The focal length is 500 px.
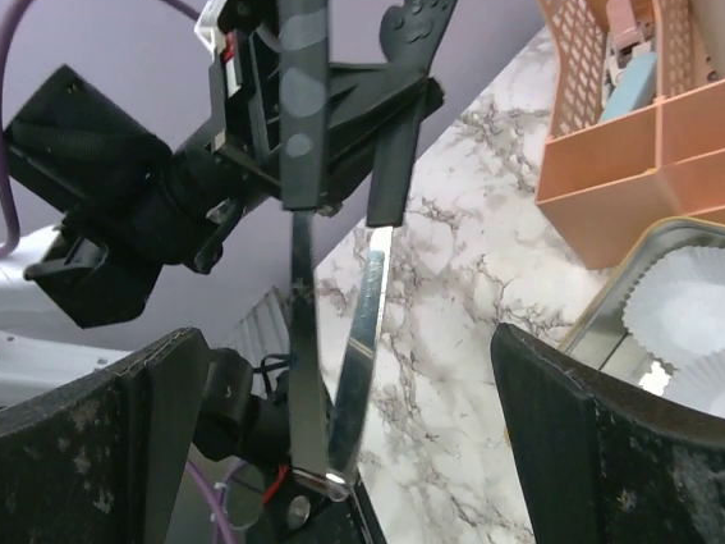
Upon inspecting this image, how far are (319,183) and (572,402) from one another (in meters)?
0.115

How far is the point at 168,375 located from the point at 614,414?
9.7 cm

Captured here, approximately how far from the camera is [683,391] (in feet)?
0.933

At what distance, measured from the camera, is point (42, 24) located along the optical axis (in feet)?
1.764

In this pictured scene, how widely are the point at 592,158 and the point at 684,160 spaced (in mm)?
72

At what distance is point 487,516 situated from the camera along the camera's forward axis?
0.346 m

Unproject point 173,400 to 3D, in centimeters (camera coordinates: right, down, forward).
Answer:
(-4.7, 3.2, 12.5)

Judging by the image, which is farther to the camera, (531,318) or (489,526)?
(531,318)

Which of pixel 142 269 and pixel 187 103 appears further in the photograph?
pixel 187 103

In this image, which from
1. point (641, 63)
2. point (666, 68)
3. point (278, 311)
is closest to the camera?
point (666, 68)

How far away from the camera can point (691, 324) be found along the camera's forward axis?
317 mm

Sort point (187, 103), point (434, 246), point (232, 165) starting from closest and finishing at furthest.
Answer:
1. point (232, 165)
2. point (434, 246)
3. point (187, 103)

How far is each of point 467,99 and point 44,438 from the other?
74.3cm

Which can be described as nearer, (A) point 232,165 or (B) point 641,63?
(A) point 232,165

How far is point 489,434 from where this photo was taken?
38.2 cm

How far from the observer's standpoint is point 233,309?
0.779m

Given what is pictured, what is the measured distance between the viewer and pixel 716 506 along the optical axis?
2.12 inches

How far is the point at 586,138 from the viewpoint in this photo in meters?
0.372

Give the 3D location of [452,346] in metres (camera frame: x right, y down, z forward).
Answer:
(0.082, 0.068, 0.460)

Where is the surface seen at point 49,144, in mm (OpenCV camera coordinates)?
(-161, -66, 256)

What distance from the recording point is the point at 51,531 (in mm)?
77

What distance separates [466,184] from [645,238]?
28.8 centimetres

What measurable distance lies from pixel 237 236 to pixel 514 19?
50.1cm
